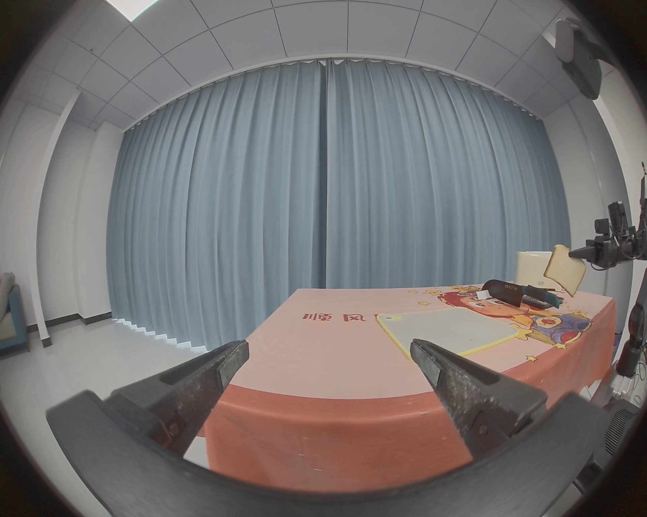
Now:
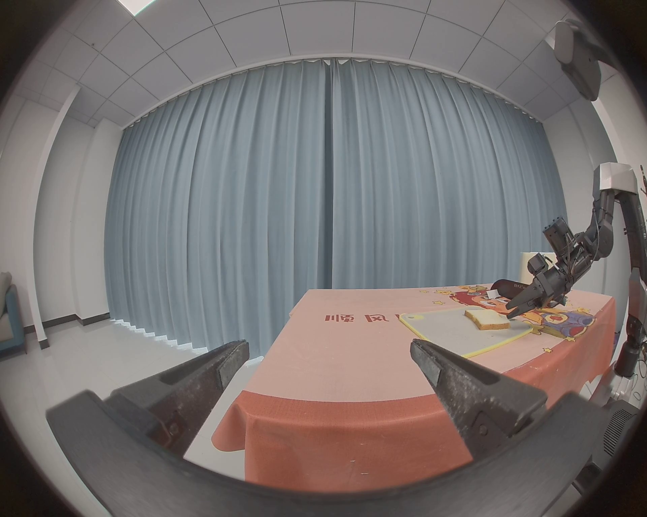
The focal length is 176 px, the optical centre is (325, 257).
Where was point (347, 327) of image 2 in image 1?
[325, 326]
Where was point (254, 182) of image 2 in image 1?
[250, 183]
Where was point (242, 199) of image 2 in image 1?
[238, 200]
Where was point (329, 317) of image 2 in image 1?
[307, 316]
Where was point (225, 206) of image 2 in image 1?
[222, 207]
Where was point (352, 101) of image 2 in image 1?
[347, 101]
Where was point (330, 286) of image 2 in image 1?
[323, 285]
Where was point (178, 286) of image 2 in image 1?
[177, 286]
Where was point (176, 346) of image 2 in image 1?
[175, 345]
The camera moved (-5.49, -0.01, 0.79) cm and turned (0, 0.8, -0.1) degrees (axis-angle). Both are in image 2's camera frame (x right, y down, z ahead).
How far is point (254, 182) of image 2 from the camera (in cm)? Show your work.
Same point in image 1: (250, 183)
Lens distortion: too large to triangulate
Depth by eye: about 121.2 cm
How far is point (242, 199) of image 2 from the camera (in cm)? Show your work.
Same point in image 1: (238, 200)
Lens distortion: too large to triangulate
Depth by eye: about 118.9 cm
